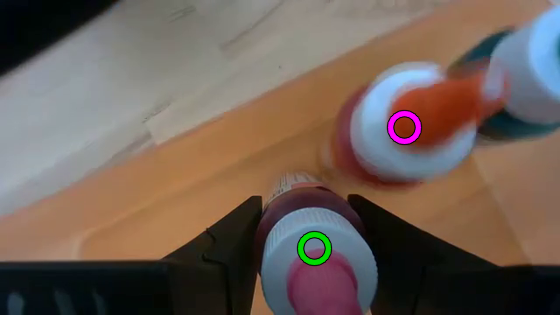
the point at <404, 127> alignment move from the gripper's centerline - Right 22 millimeters, then up 38 millimeters
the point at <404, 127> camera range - 73 millimeters
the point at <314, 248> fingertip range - 48 millimeters
